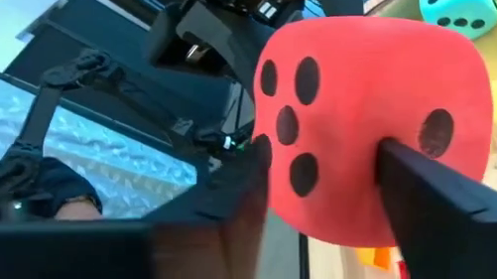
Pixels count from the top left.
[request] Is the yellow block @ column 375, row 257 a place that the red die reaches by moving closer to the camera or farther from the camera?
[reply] Farther.
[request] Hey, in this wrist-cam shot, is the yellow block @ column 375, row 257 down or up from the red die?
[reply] Down.
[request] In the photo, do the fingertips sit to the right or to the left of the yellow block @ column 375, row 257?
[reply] Left.
